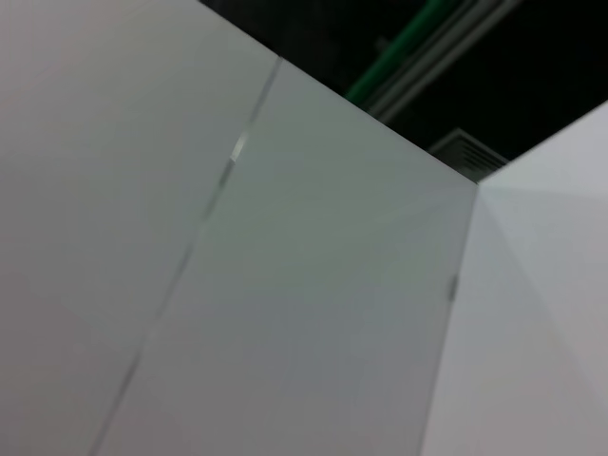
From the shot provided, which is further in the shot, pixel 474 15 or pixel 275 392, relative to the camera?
pixel 474 15

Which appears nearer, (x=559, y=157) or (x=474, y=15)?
(x=559, y=157)

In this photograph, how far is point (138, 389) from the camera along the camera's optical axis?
65.2 centimetres

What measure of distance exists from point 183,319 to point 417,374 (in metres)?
0.333

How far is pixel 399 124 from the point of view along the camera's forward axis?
2752 millimetres

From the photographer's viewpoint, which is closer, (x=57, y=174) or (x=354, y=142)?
(x=57, y=174)

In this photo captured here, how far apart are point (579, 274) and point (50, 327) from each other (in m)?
0.583

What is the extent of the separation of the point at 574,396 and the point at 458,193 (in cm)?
40.5

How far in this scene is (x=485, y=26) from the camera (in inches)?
76.80

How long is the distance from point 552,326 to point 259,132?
0.445 metres

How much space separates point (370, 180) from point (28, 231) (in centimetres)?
45.8

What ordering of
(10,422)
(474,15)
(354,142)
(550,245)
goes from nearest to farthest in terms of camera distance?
1. (10,422)
2. (550,245)
3. (354,142)
4. (474,15)

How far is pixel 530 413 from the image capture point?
0.625m

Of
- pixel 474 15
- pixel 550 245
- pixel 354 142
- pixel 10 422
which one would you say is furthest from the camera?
pixel 474 15

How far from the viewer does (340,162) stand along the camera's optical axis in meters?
0.839

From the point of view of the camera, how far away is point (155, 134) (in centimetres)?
73.9

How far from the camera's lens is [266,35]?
255.2 centimetres

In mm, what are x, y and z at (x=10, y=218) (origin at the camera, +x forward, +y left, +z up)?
(647, 334, 12)

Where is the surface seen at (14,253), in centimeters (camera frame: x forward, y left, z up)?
(63.9, 32.5, -2.6)

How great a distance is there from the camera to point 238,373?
70.0 cm

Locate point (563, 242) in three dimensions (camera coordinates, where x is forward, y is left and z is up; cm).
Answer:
(68.7, -30.0, -1.6)

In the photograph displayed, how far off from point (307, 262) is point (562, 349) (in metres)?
0.326

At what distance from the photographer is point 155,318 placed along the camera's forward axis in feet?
2.227
